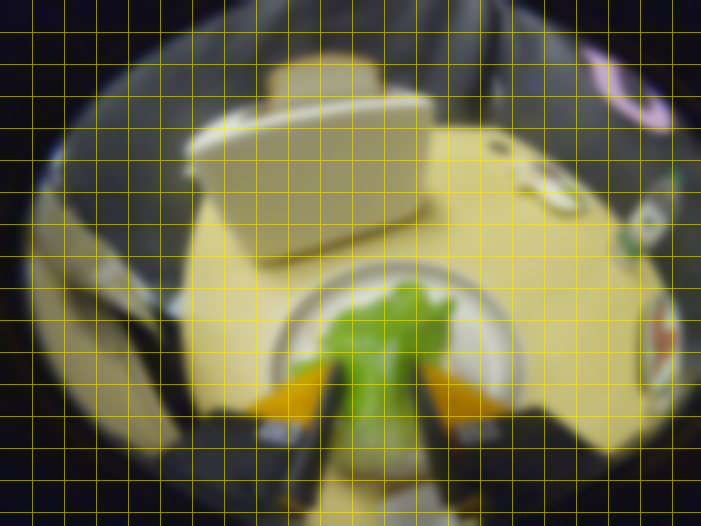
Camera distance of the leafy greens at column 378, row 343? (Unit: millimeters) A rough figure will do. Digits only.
134
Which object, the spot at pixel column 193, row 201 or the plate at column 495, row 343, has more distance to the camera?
spot at pixel column 193, row 201
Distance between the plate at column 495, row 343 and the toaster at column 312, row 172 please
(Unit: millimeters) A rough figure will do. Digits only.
217
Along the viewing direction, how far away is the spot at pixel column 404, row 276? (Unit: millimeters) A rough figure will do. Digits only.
202
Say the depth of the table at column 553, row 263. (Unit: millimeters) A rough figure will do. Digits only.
212
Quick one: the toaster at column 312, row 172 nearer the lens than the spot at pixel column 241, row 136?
no
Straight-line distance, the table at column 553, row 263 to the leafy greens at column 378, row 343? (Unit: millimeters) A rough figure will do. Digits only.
247
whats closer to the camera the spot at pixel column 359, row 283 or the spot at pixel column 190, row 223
spot at pixel column 359, row 283
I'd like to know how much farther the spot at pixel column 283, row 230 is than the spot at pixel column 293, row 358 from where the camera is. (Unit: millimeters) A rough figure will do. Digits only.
41
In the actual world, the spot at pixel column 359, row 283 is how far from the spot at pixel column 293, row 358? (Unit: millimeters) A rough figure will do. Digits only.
92
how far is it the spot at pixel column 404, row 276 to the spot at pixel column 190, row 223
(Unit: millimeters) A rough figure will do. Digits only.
904
